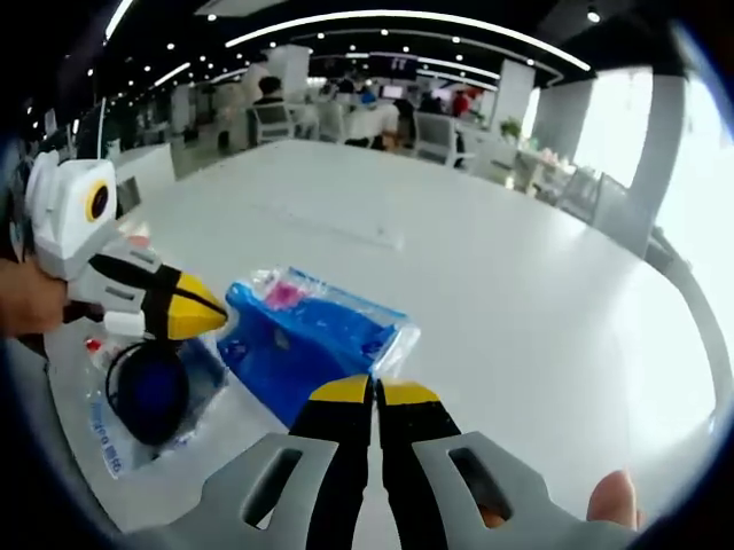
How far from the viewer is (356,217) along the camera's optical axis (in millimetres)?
458

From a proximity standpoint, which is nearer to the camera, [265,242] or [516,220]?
[265,242]

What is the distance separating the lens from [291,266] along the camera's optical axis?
1.090ft

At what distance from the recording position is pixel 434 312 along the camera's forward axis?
0.970 feet

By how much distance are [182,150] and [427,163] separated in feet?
16.27

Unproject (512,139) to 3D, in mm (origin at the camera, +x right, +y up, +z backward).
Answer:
(1853, 1736, -2497)

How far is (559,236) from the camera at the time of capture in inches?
21.02

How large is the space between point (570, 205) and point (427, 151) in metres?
1.48

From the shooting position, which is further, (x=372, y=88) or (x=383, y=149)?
(x=372, y=88)

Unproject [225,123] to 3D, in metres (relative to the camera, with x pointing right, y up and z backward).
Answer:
(-2.747, 2.758, -3.335)

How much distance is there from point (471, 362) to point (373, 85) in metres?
3.36

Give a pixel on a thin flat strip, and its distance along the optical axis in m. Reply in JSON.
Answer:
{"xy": [345, 235], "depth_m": 0.404}

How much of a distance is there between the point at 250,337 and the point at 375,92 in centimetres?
335.5

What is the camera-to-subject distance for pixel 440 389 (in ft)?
0.71

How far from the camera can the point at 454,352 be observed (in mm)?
251

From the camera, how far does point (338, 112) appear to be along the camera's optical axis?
2.08 metres

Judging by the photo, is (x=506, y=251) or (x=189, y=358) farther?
(x=506, y=251)

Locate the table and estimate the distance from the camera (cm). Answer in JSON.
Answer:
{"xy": [516, 297], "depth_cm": 32.9}

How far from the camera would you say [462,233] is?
1.495ft
